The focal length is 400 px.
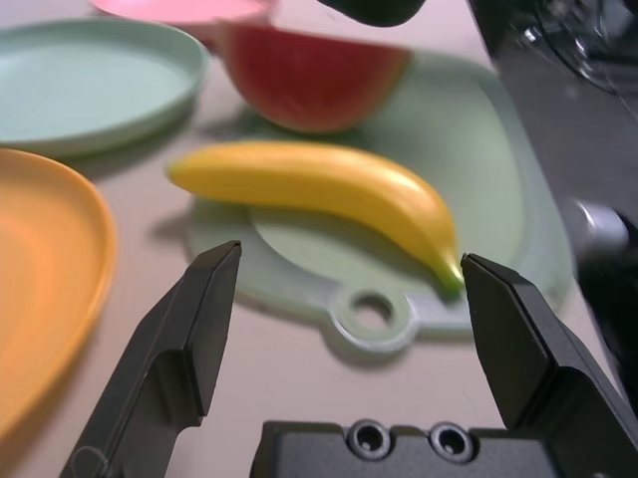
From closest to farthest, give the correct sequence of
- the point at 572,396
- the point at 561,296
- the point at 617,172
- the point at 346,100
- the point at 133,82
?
the point at 572,396, the point at 561,296, the point at 346,100, the point at 133,82, the point at 617,172

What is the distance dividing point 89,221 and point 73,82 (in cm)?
18.5

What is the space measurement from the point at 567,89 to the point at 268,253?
272.9 centimetres

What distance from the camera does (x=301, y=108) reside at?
0.26m

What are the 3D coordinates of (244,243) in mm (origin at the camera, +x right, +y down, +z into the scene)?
(-39, 1, 209)

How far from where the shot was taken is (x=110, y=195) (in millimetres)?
234

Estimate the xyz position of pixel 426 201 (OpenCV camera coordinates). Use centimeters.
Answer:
(5.3, -2.0, 19.5)

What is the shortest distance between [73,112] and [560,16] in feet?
11.73

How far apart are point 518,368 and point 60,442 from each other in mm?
157

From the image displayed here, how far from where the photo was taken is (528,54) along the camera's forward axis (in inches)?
103.81

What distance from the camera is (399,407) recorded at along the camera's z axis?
0.516 feet

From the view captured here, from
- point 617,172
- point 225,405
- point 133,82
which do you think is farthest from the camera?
point 617,172

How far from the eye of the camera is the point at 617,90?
2285mm

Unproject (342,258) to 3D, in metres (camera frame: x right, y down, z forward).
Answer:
(0.012, 0.009, 0.203)

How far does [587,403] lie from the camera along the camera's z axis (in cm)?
7.5

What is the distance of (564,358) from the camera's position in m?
0.08

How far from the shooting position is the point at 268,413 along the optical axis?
15.4cm

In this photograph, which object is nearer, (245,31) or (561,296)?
(561,296)

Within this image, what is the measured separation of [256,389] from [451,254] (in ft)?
0.35

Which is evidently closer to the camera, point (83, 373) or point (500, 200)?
point (83, 373)

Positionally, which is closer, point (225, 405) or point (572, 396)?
point (572, 396)

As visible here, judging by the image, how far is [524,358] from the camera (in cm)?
8.7

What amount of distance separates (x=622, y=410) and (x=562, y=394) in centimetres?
1.2
